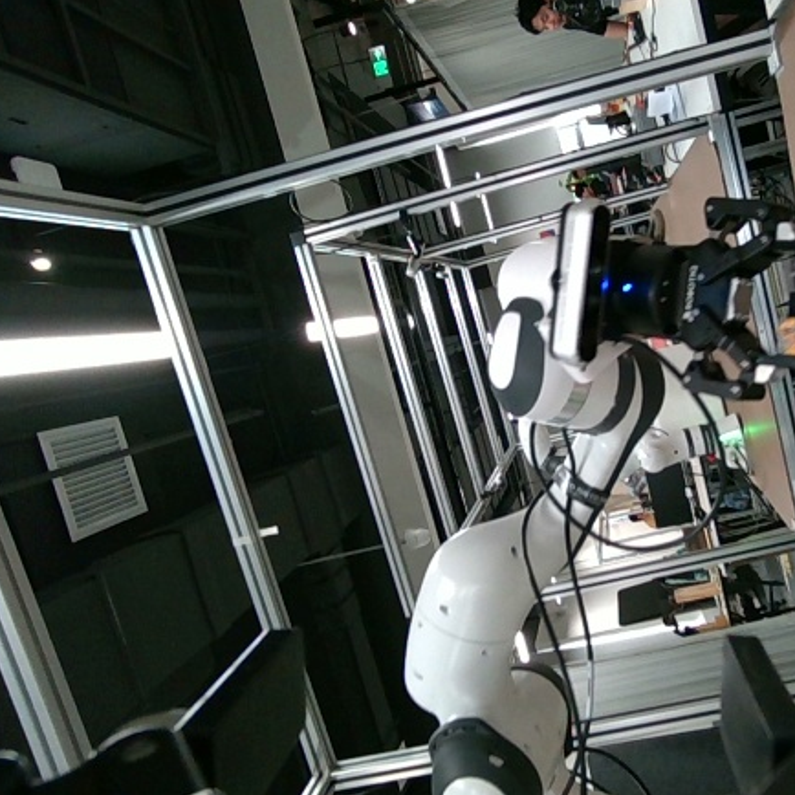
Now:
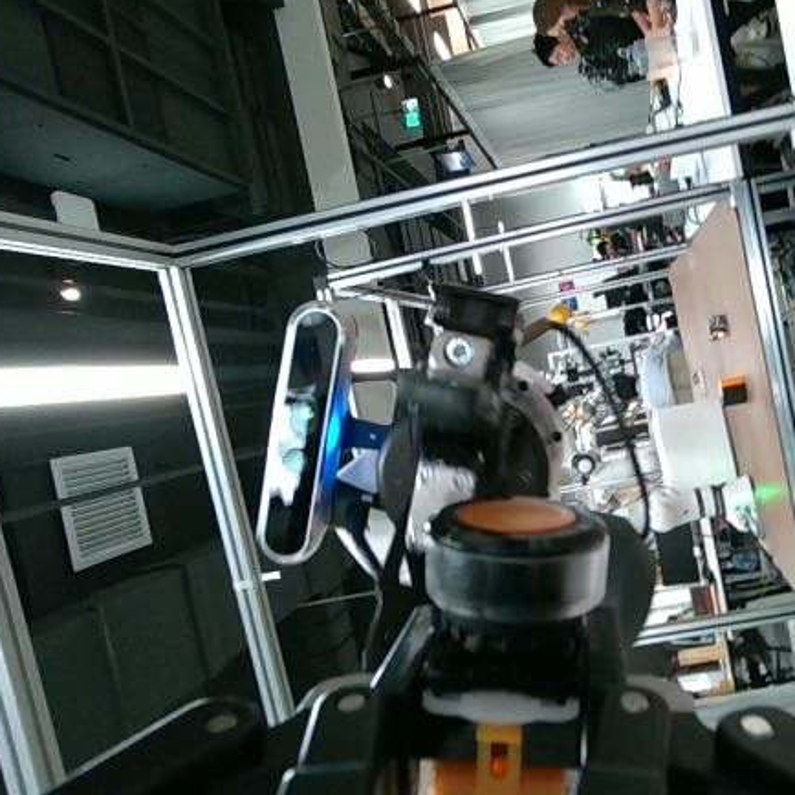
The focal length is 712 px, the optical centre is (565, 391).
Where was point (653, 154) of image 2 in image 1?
[629, 88]
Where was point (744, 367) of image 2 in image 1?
hidden
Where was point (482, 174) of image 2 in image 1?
[455, 117]
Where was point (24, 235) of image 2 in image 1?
out of view
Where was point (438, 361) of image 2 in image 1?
moved
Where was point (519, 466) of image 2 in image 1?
moved
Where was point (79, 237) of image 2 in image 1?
[45, 197]
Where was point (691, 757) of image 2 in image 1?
on the gripper
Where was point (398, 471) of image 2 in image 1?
moved
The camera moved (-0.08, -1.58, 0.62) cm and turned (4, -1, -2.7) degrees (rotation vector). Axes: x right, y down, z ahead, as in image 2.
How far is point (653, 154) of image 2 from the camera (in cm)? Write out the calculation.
Match in image 1: (629, 88)
Lens distortion: small
Without the rotation = (629, 88) rotated by (-4, 1, 2.7) degrees = (652, 148)
Shift in y = 148 - 154 = -6 px, too small to triangulate
Depth by eye ≈ 124.9 cm
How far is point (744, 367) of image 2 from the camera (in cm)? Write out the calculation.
Match in image 1: hidden, so can't triangulate
Depth by eye ≈ 235.7 cm
